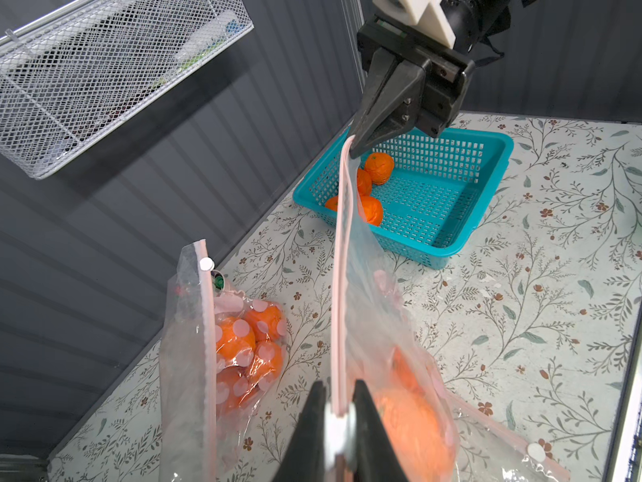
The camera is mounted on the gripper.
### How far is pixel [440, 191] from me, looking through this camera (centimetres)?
Close to 55.9cm.

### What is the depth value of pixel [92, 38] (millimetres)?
Estimated at 392mm.

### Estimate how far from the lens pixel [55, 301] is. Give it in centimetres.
It's 50.6cm away.

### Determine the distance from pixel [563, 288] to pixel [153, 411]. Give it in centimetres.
I'd say 71.8cm.

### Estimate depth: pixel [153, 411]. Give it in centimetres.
Maybe 52.1cm.

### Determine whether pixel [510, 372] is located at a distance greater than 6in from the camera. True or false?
True.

